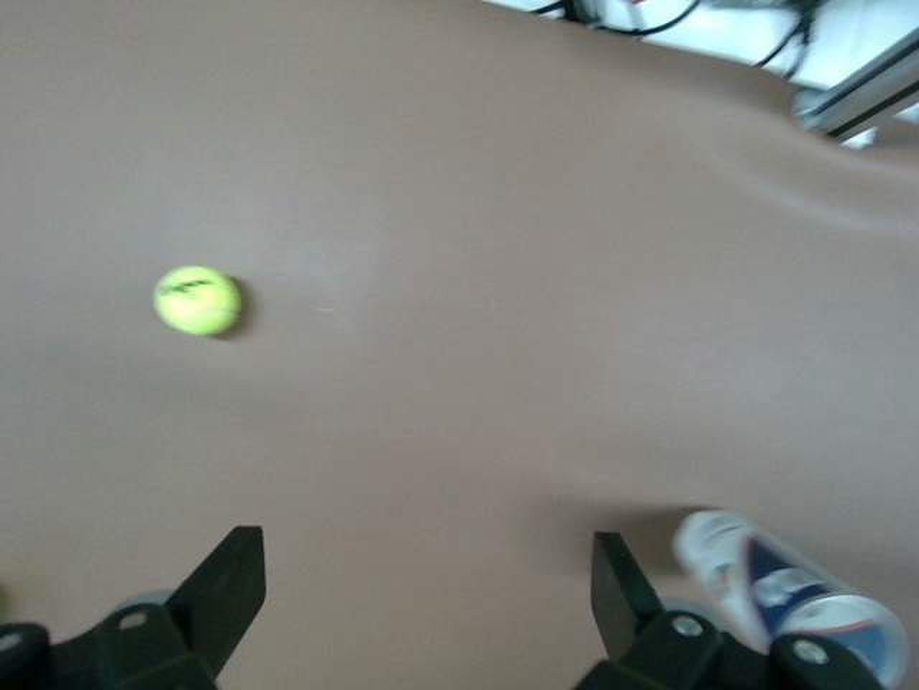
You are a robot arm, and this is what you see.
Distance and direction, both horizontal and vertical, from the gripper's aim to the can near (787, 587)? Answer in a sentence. For the TCP to aim directly at the can near (787, 587), the required in-plane correction is 24.0 centimeters right and 12.5 centimeters down.
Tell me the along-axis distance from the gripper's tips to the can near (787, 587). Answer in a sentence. The forward offset of the can near (787, 587) from the gripper's fingertips along the gripper's axis is 21.8 centimeters.
